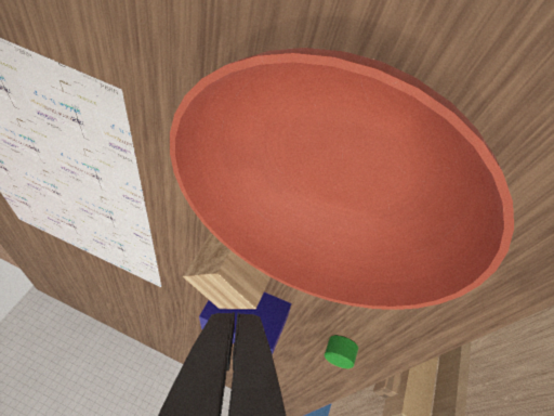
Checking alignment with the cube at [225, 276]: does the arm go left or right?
left
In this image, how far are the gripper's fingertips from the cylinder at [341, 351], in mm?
around 251 mm
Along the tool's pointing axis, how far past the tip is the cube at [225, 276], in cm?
around 10.4 cm
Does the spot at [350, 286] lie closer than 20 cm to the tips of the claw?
yes
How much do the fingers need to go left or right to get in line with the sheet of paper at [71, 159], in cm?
16.2 cm to the left
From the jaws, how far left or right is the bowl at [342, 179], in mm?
50 mm to the right
